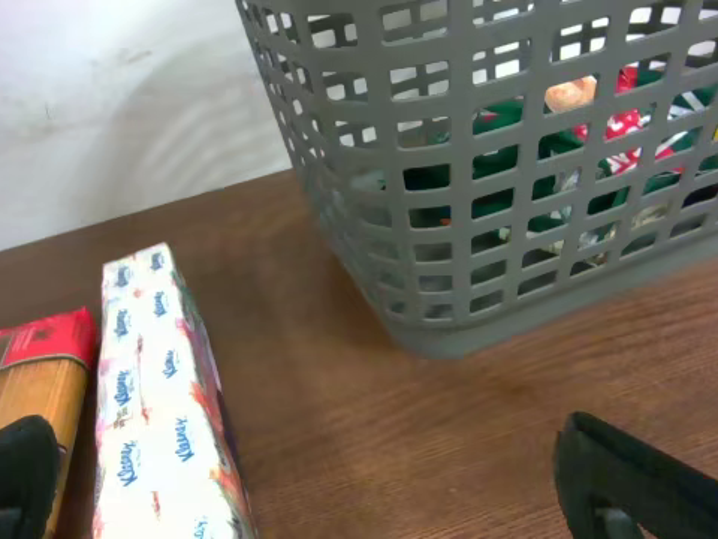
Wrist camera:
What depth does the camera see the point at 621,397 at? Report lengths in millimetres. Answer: around 280mm
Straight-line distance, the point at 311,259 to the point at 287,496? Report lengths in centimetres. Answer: around 22.3cm
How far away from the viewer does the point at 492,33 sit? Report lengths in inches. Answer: around 7.3in
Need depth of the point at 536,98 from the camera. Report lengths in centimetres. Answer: around 20.8cm
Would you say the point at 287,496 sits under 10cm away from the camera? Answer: nope
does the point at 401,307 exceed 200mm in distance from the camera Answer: yep
